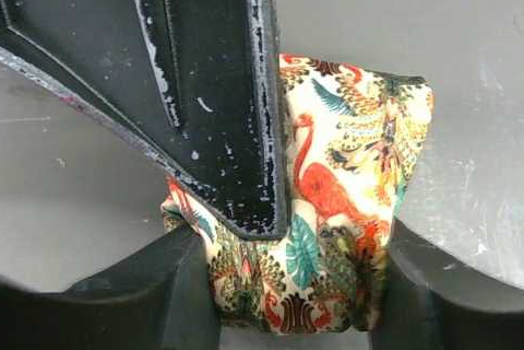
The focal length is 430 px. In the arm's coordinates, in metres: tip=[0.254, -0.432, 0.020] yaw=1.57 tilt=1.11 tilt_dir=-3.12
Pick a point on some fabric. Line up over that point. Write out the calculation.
Fabric: at (357, 123)
Going straight down, the gripper lands at: (294, 205)
Gap right in the image ≈ 0.018 m
Gap up in the image ≈ 0.014 m
Image right, in the arm's axes = (cos(yaw), sin(yaw)) = (cos(1.57), sin(1.57)) = (0.001, 1.000)
Image up, in the arm's axes = (-sin(yaw), cos(yaw)) = (-1.000, 0.001)
Move = gap right × image right + gap up × image up = 0.018 × (0.001, 1.000) + 0.014 × (-1.000, 0.001) = (-0.014, 0.018) m
Target = tip + move = (0.254, -0.432) + (-0.014, 0.018) = (0.240, -0.414) m
Distance to move = √((-0.014)² + 0.018²) = 0.023 m
Lined up already (within 0.02 m)? 0.023 ≥ 0.02, so no
